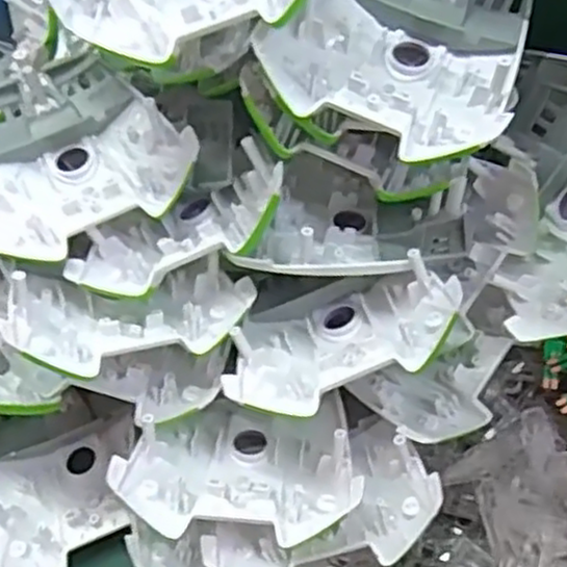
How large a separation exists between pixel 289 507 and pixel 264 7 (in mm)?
202

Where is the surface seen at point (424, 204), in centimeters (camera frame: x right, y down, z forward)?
(6.5, -3.6, 34.4)

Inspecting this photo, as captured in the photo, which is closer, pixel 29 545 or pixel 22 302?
pixel 22 302

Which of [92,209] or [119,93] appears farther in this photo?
[119,93]

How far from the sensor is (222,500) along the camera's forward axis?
0.32 metres

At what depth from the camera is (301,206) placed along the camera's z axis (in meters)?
0.36

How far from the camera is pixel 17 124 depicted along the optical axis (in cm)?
37.6

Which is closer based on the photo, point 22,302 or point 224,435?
point 22,302

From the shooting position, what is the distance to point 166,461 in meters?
0.33

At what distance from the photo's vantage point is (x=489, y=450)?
344 mm

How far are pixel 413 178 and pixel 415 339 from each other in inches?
2.92

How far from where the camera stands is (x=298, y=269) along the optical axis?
0.32 m

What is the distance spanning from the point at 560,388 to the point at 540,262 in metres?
0.06

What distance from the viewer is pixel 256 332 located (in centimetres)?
34.7

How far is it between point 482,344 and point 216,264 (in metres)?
0.13

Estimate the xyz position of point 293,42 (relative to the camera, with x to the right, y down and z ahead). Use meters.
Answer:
(0.004, -0.097, 0.309)

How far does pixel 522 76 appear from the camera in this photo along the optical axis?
0.36 meters

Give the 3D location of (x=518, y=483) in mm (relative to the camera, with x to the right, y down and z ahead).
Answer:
(107, 91, 333)

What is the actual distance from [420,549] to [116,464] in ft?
0.49

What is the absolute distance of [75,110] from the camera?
37.7 cm

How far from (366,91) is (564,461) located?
7.33 inches
